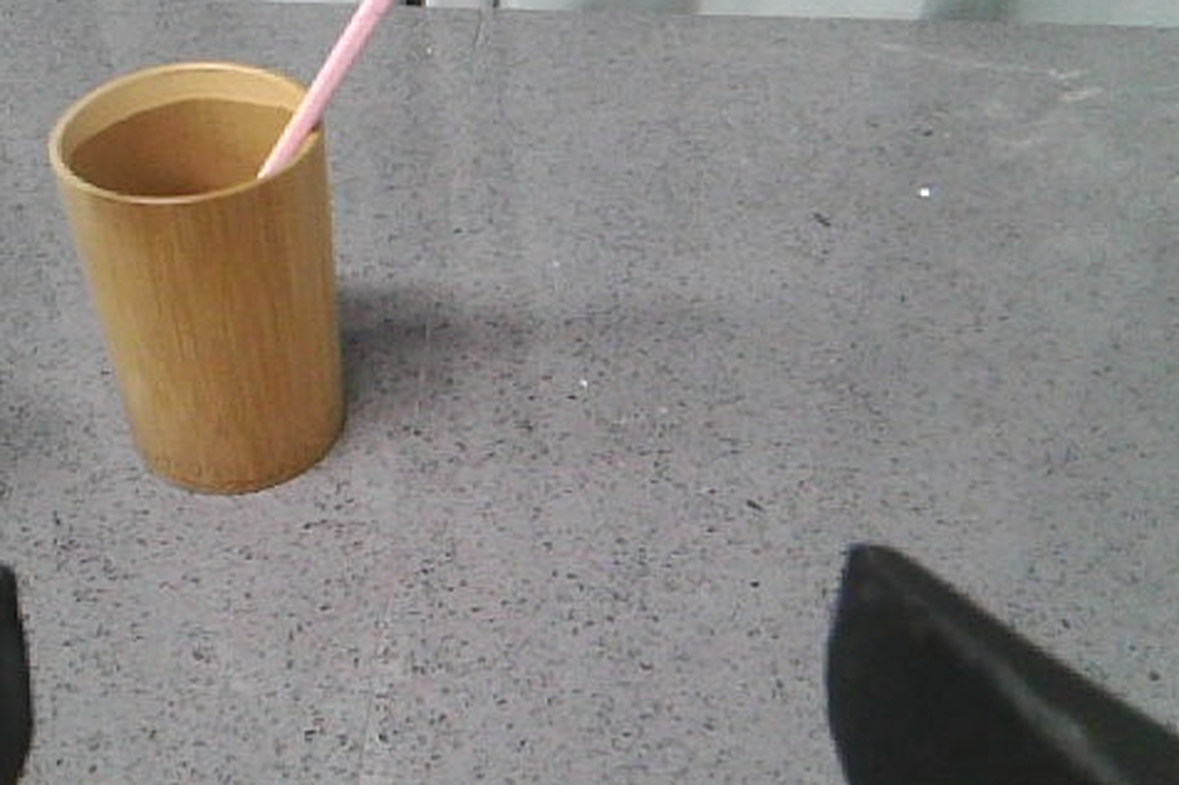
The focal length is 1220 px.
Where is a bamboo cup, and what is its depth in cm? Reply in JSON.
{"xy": [204, 256], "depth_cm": 35.4}
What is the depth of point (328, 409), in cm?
43.2
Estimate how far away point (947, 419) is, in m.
0.451
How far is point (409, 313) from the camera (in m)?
0.501
